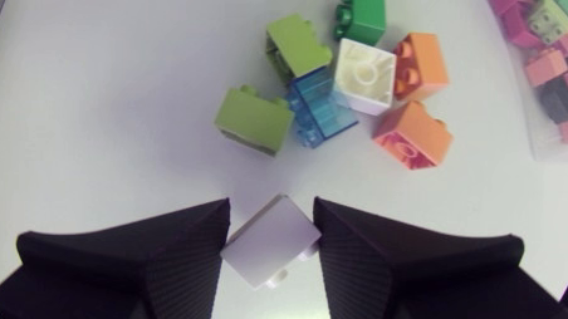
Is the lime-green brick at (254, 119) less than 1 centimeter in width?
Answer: No.
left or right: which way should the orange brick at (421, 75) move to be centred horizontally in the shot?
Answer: Left.
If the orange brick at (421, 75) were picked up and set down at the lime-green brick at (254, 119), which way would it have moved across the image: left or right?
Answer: Left.
